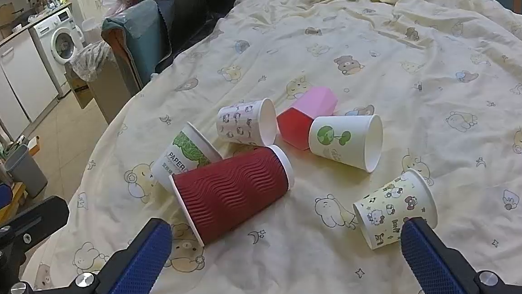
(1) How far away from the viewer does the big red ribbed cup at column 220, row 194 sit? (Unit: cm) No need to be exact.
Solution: about 28 centimeters
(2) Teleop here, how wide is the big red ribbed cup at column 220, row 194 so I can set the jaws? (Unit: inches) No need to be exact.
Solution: about 3 inches
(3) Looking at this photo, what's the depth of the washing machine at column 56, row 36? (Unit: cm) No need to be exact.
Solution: about 188 centimeters
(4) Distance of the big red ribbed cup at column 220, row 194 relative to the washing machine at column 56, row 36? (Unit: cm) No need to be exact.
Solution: about 289 centimeters
